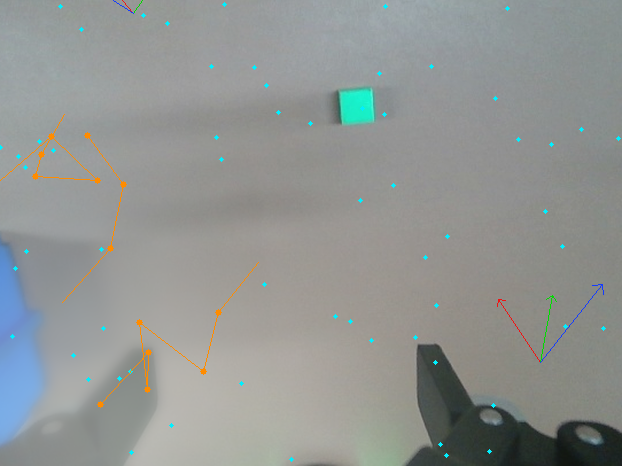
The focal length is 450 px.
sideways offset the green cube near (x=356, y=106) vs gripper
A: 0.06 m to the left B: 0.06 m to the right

B: 0.06 m to the right

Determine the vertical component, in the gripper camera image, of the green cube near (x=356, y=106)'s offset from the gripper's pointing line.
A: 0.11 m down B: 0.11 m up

B: 0.11 m up

